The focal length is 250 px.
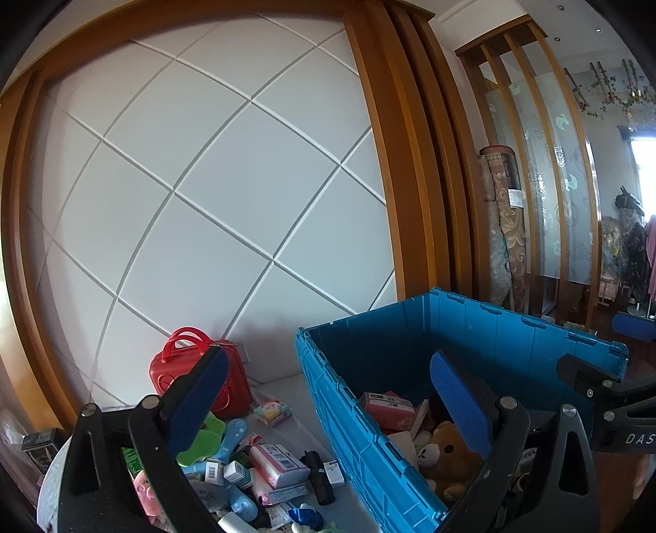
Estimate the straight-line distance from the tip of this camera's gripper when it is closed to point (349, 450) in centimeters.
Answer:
24.1

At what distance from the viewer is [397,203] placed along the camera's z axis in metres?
0.833

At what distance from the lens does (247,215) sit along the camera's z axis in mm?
783

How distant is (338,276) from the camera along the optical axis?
3.019 ft

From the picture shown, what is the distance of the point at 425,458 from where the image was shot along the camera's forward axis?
29.7cm

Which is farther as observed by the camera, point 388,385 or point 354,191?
point 354,191

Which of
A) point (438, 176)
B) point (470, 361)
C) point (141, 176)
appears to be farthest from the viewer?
point (438, 176)

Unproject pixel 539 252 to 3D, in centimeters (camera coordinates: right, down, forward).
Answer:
(123.9, -14.8, 108.1)

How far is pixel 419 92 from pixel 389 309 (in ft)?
2.931

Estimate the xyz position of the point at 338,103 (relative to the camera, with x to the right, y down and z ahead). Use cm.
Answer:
(4.3, -67.9, 81.4)

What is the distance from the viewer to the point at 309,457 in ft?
1.552

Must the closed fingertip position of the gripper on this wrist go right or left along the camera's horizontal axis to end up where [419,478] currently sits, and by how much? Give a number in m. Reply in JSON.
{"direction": "right", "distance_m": 0.082}

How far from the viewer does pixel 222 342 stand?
71.6cm

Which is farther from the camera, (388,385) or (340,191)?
(340,191)

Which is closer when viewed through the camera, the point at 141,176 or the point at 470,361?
the point at 470,361

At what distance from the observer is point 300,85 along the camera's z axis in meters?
0.755

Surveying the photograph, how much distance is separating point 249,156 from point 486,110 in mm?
1455

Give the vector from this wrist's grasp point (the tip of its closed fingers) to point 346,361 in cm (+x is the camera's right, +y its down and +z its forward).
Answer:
(4.9, 17.3, 47.7)

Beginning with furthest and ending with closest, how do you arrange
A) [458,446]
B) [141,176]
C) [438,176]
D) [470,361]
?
[438,176] > [141,176] > [470,361] > [458,446]

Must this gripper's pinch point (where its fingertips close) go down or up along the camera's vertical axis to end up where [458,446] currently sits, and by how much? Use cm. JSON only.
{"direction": "down", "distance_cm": 21.4}

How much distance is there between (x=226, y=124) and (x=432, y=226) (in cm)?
81.9

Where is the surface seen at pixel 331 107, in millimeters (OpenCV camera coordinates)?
(17, -655, 808)

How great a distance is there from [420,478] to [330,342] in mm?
439

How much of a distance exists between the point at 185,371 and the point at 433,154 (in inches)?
43.29

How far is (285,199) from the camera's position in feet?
2.679

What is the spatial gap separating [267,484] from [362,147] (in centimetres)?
108.4

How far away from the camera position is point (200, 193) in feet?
2.360
